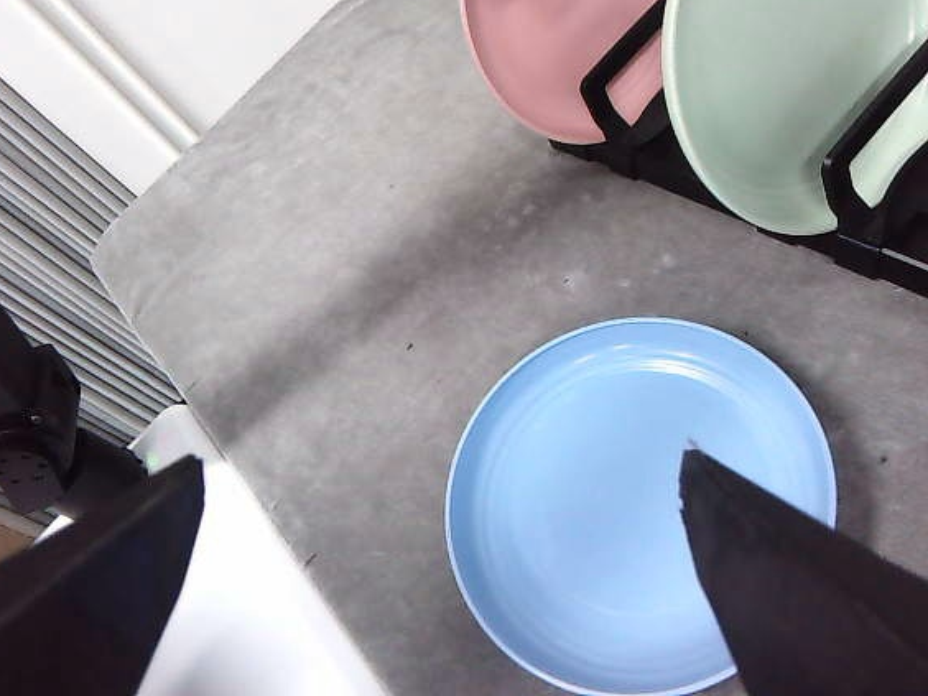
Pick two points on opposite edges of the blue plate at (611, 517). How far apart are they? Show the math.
Real size ≈ 19.6 cm
Edge pixels: (522, 665), (739, 341)
Apparent size = √((739 - 522)² + (665 - 341)²) = 390 px
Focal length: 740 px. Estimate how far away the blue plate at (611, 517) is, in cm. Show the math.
Depth = focal length · real size / apparent size = 740 · 19.6 / 390 = 37.2 cm
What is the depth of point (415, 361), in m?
0.529
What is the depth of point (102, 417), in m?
1.770
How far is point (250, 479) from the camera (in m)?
0.538
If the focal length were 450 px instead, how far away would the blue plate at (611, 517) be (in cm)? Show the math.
Depth = focal length · real size / apparent size = 450 · 19.6 / 390 = 22.6 cm
